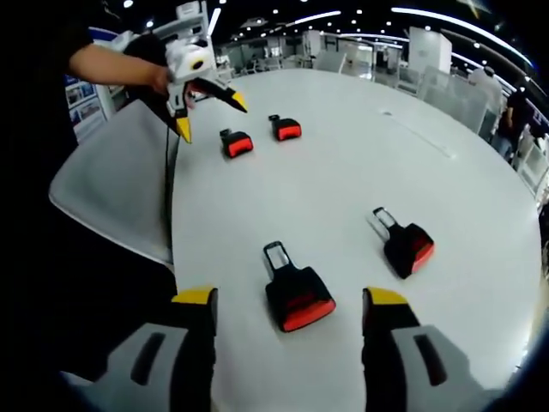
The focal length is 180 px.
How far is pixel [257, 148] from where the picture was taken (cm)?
33.1 centimetres
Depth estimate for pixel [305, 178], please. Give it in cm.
26.0 centimetres
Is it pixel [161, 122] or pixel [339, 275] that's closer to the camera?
Pixel [339, 275]
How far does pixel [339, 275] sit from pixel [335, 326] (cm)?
5.1 centimetres
